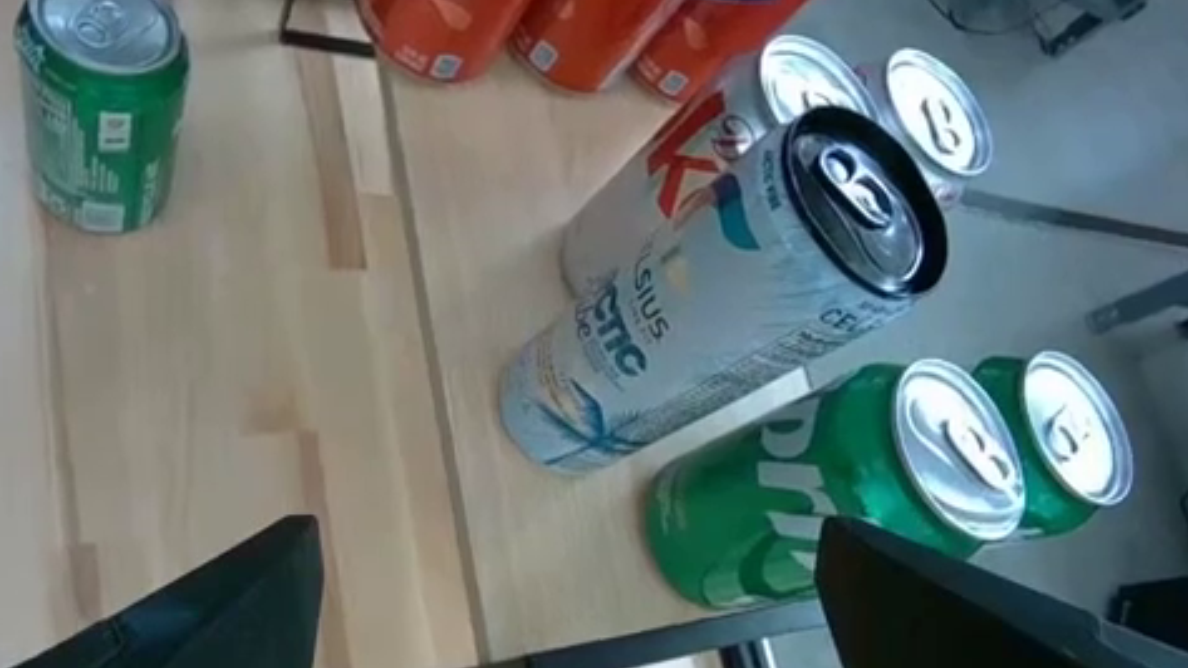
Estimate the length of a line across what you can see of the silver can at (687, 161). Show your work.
Real span ≈ 12.2 cm
Endpoints: (564, 239), (845, 63)
Apparent span = √((845 - 564)² + (239 - 63)²) = 332 px
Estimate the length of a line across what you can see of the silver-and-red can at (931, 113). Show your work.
Real span ≈ 5.4 cm
Endpoints: (889, 56), (977, 175)
Apparent span = √((977 - 889)² + (175 - 56)²) = 148 px
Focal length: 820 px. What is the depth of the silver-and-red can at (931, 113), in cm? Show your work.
Distance from the camera = focal length × real span / apparent span = 820 × 5.4 / 148 = 29.9 cm
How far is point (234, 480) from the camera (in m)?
0.41
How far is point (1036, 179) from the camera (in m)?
2.59
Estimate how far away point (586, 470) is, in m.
0.31
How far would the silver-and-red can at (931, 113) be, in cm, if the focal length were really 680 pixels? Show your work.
Distance from the camera = focal length × real span / apparent span = 680 × 5.4 / 148 = 24.8 cm
